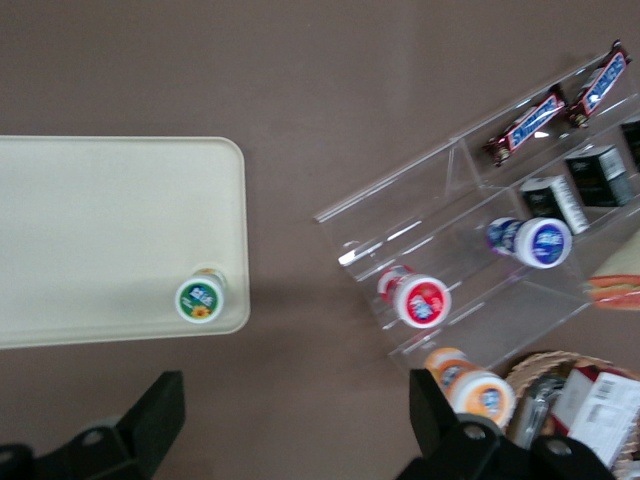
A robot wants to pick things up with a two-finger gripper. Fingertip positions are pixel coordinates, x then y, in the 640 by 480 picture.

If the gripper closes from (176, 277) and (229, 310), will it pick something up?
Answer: Yes

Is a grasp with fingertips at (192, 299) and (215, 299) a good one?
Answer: No

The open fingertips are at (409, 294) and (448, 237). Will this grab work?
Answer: No

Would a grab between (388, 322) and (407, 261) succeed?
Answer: Yes

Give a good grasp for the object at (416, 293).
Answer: [[396, 325], [432, 267]]

